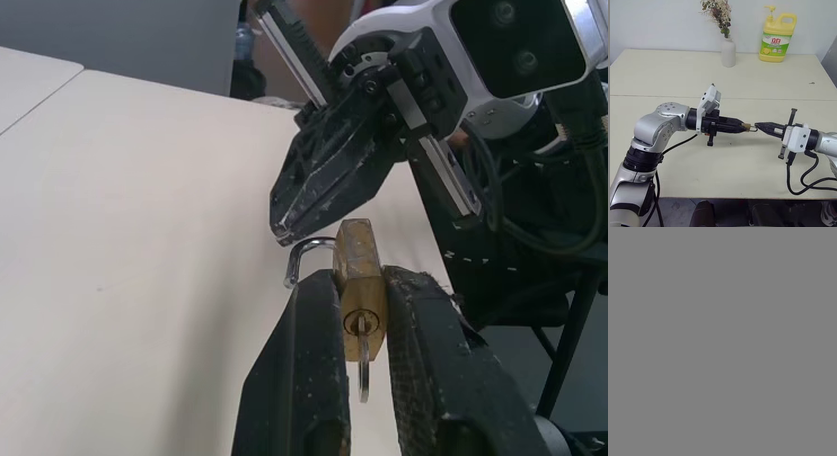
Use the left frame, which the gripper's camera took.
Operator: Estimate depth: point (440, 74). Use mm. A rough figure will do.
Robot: 153
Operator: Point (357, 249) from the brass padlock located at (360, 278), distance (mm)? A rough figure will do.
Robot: 14
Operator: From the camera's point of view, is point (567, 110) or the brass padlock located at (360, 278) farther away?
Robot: point (567, 110)
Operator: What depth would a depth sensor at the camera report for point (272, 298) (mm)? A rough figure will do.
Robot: 296
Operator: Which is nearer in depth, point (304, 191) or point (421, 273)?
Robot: point (421, 273)
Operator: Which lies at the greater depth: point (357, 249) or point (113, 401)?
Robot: point (113, 401)
